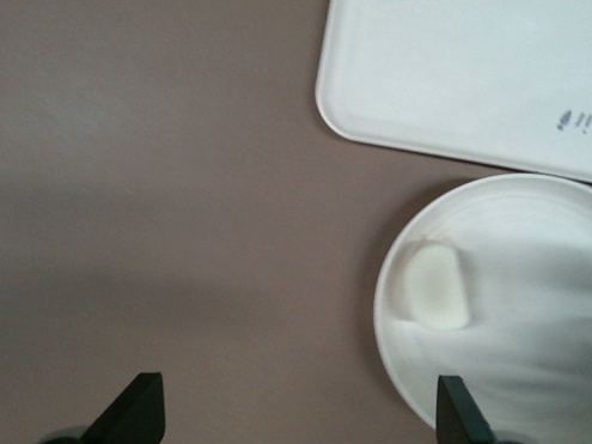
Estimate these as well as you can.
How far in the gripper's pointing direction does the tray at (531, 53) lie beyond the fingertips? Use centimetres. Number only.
20.7
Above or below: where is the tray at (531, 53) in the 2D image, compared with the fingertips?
above
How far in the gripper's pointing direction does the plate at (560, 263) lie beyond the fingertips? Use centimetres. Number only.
20.4
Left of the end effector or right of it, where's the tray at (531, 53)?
right
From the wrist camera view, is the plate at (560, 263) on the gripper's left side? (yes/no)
no
